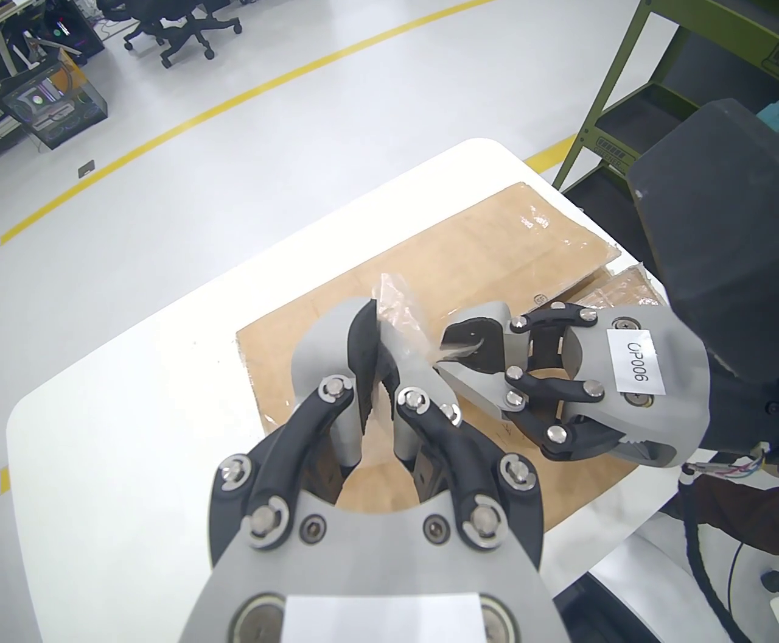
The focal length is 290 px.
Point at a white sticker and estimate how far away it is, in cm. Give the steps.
Pixel: (634, 358)
Endpoints: (613, 366), (657, 358)
Apparent span = sqrt((657 - 613)**2 + (366 - 358)**2) = 45 px
Actual span ~ 2.0 cm
Distance = focal length * actual span / apparent span = 290 * 2.0 / 45 = 12.9 cm
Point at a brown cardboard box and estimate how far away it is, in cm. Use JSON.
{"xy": [512, 248], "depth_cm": 25.7}
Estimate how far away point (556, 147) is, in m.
1.319
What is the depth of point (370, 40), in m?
1.785
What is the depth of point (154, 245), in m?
1.305
